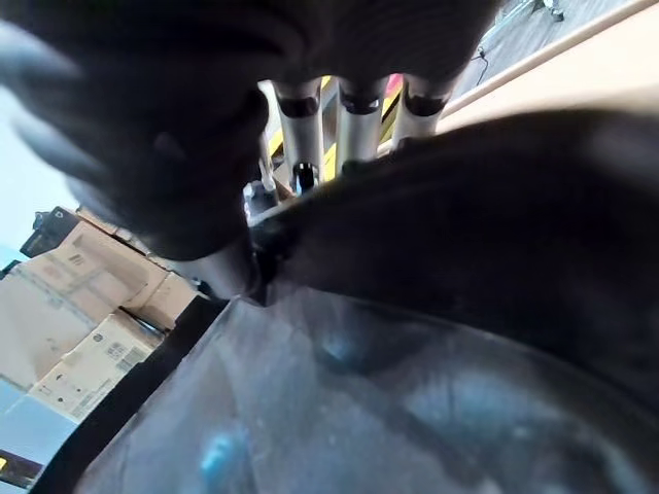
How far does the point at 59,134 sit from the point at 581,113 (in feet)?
0.328

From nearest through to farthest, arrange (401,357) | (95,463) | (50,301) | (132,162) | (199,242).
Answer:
(132,162), (199,242), (401,357), (95,463), (50,301)

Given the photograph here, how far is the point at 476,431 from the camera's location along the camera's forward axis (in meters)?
0.087

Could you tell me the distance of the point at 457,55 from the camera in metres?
0.081

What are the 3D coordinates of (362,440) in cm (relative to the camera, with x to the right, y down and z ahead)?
(1.6, 5.6, 10.3)

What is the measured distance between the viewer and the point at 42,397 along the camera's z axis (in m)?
1.131

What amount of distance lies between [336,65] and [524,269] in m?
0.067

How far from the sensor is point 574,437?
0.244 feet

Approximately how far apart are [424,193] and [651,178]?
4.4 cm

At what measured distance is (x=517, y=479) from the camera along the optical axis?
76 millimetres

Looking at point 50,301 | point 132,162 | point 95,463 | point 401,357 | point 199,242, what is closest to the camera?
point 132,162

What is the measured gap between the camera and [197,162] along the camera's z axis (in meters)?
0.065

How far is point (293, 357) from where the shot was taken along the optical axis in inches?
5.25

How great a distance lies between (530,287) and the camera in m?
0.084

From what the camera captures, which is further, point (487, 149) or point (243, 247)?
point (243, 247)

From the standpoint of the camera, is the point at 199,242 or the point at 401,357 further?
the point at 401,357

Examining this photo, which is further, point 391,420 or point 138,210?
point 391,420

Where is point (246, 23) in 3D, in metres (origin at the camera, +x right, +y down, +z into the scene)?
(-0.011, -0.040, 0.054)

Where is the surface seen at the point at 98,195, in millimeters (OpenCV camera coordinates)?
(-46, -15, 70)

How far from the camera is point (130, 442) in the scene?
0.182 metres

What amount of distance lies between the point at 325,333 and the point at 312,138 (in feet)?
0.250

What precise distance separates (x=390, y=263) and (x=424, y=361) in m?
0.034

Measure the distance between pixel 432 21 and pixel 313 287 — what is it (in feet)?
0.287
